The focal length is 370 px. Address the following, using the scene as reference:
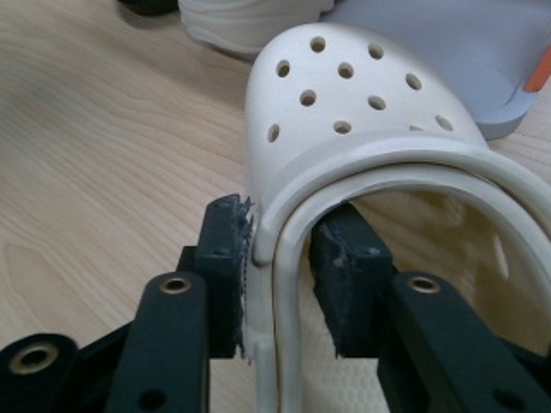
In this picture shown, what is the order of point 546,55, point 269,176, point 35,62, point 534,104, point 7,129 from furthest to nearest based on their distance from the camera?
point 35,62 → point 7,129 → point 534,104 → point 546,55 → point 269,176

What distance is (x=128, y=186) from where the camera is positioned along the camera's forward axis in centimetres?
22.1

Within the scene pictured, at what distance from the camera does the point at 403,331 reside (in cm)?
6.7

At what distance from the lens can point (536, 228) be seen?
3.26 inches

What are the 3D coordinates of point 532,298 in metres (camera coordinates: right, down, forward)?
(0.058, 0.021, 0.089)

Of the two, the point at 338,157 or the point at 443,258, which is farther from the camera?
the point at 443,258

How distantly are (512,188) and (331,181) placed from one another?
0.037 meters

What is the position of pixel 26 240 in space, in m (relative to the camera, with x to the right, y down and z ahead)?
(-0.150, 0.020, 0.212)

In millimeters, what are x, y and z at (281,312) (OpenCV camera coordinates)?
(1, 24, 83)

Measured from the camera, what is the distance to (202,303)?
0.065 m

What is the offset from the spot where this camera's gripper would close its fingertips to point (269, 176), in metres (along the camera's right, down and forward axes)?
(-0.002, -0.018, 0.002)

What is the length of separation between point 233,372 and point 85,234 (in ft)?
0.385

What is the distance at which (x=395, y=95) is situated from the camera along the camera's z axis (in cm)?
13.5

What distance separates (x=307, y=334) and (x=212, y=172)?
0.345 ft

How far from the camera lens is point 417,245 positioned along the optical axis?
174mm

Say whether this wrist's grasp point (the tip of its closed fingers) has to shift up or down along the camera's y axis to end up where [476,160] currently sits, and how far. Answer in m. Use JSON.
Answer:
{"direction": "up", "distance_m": 0.018}

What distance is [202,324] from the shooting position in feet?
0.198

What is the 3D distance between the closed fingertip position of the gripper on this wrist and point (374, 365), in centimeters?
8.2

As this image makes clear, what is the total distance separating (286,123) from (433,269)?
0.095 metres

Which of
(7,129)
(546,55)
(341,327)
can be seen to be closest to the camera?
(341,327)

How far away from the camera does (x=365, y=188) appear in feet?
0.275

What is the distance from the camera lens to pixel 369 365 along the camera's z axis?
15.6 centimetres

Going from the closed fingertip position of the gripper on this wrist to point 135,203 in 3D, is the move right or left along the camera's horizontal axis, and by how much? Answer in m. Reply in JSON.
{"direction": "left", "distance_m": 0.083}

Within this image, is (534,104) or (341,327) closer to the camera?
(341,327)

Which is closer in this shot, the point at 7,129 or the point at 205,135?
the point at 205,135

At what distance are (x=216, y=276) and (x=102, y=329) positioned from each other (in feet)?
0.448
